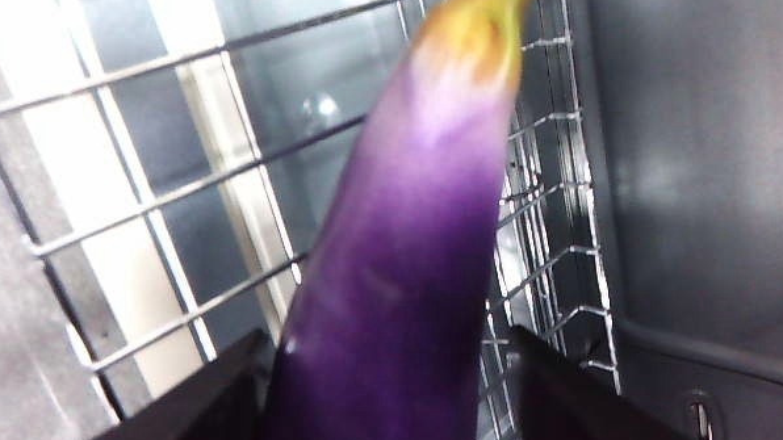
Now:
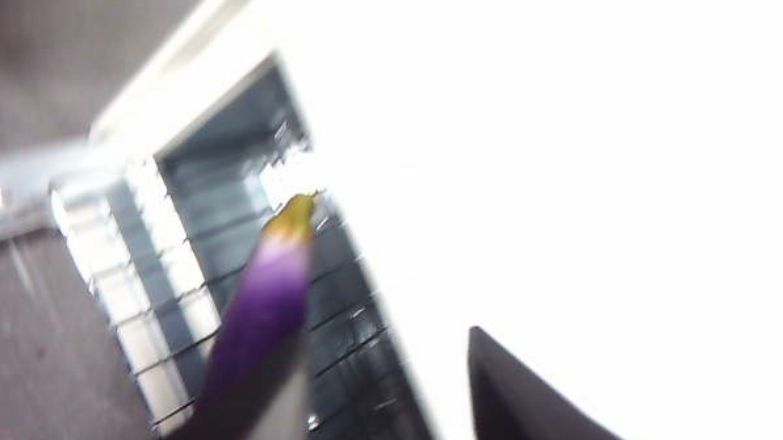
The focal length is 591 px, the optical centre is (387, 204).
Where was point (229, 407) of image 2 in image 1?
on the gripper
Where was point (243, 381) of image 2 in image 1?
on the gripper
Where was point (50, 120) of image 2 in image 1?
out of view
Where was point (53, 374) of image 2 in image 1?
out of view
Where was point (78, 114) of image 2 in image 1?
out of view
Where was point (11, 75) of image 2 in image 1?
out of view
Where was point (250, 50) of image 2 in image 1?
out of view
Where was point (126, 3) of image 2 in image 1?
out of view
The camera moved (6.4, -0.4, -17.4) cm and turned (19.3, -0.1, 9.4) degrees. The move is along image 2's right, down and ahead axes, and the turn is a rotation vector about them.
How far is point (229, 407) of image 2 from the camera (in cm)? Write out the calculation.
In image 1: it moves with the camera, so can't triangulate
Depth by eye ≈ 8.8 cm
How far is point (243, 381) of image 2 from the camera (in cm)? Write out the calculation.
In image 1: it moves with the camera, so can't triangulate
Depth by eye ≈ 9.6 cm
